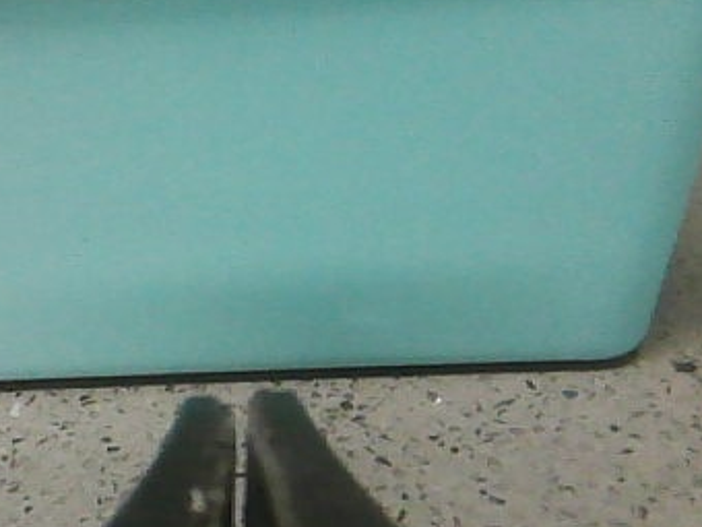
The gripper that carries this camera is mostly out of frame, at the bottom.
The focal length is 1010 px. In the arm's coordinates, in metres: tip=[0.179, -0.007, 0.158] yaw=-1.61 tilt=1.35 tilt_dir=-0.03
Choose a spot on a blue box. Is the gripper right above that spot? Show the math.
Blue box: pixel (172, 125)
Going straight down, the gripper lands: below the image
Offset right in the image ≈ -0.010 m
Offset up in the image ≈ 0.081 m
Image right, in the arm's axes = (cos(yaw), sin(yaw)) = (cos(-1.61), sin(-1.61)) = (-0.039, -0.999)
Image up, in the arm's axes = (-sin(yaw), cos(yaw)) = (0.999, -0.039)
Move = offset right * image right + offset up * image up = -0.010 * (-0.039, -0.999) + 0.081 * (0.999, -0.039) = (0.081, 0.007) m
Target = tip + move = (0.179, -0.007) + (0.081, 0.007) = (0.260, 0.000) m
Distance to move = sqrt(0.081^2 + 0.007^2) = 0.081 m
Lined up (within 0.02 m)? 0.081 >= 0.02, so no
